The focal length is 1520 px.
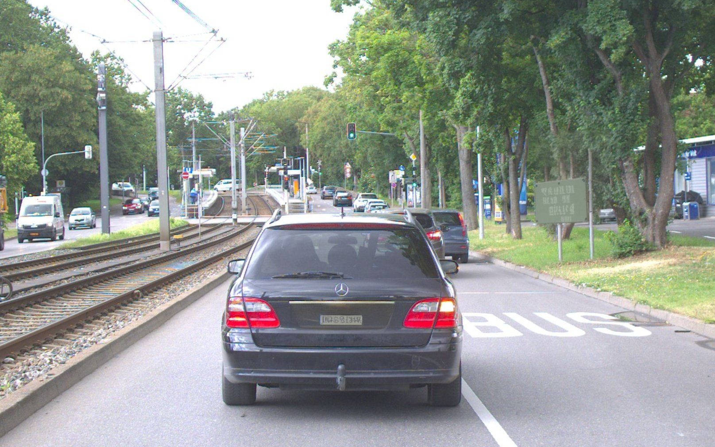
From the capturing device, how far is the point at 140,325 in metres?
17.8

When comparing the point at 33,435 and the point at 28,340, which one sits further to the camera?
the point at 28,340

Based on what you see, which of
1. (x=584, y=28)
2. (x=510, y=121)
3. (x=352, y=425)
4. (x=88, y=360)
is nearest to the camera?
(x=352, y=425)

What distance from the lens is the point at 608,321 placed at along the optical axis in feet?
67.6

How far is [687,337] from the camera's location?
1809 cm

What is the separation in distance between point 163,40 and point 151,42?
16.0 inches

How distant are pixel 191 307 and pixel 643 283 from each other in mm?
8117

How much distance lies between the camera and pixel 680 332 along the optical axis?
18.7 metres

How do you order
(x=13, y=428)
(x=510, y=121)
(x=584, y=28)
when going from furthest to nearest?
(x=510, y=121), (x=584, y=28), (x=13, y=428)

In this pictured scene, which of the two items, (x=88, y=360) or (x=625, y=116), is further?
(x=625, y=116)

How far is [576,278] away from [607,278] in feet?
6.45

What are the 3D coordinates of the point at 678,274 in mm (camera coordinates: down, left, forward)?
(900, -5691, 26976)

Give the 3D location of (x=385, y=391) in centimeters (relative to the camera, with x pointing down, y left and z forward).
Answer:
(113, -19, 1026)

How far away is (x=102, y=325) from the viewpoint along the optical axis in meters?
18.6

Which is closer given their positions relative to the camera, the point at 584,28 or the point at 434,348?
the point at 434,348

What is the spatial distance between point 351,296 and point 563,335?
8542 millimetres

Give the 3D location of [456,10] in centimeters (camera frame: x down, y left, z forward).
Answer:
(-443, -207, 3191)

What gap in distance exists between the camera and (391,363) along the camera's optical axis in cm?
1020

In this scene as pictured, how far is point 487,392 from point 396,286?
8.88ft

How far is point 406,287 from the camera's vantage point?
405 inches

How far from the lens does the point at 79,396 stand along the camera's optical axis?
1210 cm

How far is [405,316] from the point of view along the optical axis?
1031 centimetres

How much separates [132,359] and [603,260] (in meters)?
19.3
